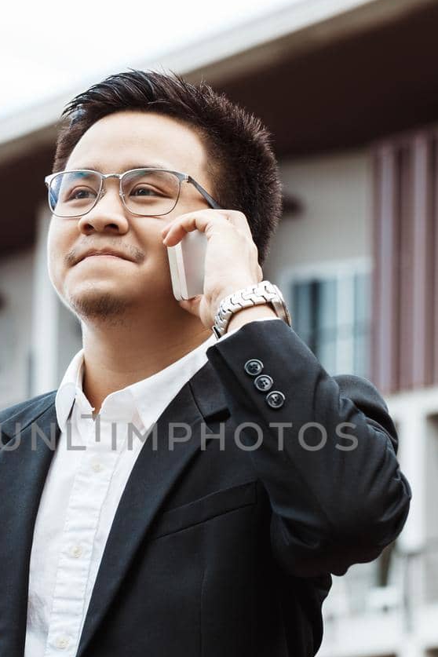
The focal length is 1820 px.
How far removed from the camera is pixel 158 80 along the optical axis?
2.12 m

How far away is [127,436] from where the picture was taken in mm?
1984

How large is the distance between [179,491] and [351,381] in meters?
0.24

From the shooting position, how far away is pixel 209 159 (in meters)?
2.10

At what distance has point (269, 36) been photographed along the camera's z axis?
16551mm

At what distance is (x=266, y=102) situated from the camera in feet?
56.9

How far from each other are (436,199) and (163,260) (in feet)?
48.3

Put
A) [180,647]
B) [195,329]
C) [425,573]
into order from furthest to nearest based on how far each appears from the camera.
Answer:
[425,573], [195,329], [180,647]

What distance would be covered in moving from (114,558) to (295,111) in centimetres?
1583

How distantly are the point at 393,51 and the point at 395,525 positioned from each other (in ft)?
48.9

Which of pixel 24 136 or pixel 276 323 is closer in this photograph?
pixel 276 323

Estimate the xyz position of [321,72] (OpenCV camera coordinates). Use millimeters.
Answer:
(931, -2327, 16813)

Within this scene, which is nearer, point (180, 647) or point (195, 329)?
point (180, 647)

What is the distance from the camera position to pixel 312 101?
17238mm

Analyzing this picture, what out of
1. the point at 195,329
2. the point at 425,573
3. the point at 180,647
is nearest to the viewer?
the point at 180,647

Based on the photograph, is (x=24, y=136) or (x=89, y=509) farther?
(x=24, y=136)

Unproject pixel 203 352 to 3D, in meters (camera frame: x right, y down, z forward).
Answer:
(-0.02, 0.03, 2.02)

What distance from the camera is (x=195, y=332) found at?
2048 millimetres

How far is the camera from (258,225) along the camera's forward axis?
221cm

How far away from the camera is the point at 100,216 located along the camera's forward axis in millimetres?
1976

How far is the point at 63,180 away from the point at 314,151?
16285 millimetres

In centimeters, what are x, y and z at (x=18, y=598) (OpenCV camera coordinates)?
(-20, 27, 184)

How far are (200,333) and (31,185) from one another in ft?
56.7
